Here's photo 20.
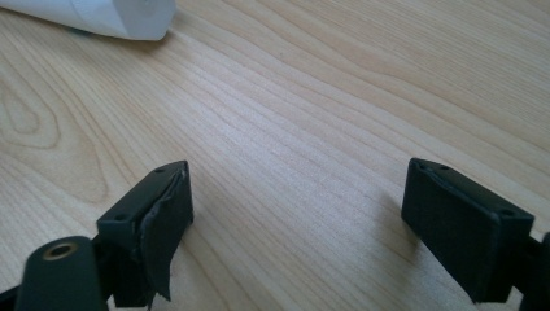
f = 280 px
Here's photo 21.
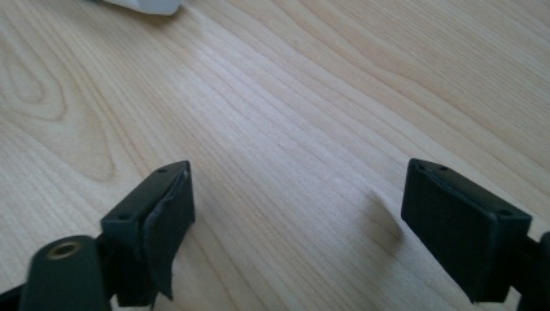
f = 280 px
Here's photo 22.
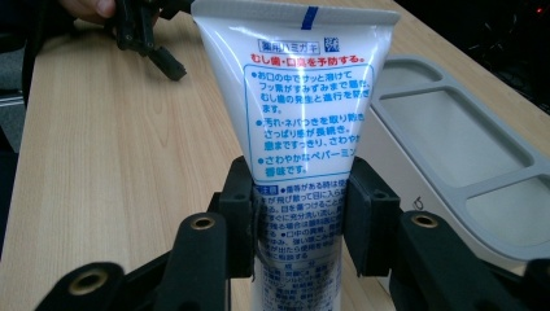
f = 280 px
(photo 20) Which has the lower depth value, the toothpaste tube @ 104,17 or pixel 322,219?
Pixel 322,219

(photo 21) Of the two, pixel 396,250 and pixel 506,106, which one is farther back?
Pixel 506,106

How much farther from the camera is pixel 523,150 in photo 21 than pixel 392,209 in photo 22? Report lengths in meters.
0.052 meters

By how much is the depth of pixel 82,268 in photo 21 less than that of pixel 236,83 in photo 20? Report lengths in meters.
0.085 meters

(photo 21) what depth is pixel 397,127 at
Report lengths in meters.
0.126 meters

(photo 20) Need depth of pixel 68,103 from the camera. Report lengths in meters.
0.130 meters

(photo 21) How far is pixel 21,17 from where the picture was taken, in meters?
0.137 meters

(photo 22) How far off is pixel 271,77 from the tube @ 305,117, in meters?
0.015 meters

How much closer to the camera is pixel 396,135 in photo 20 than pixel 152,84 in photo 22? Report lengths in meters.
0.212 meters

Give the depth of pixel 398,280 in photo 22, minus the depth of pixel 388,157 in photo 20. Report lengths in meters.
-0.044 meters

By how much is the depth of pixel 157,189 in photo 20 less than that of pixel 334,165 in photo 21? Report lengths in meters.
0.045 meters

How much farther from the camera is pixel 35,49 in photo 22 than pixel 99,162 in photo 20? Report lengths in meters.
0.229 meters

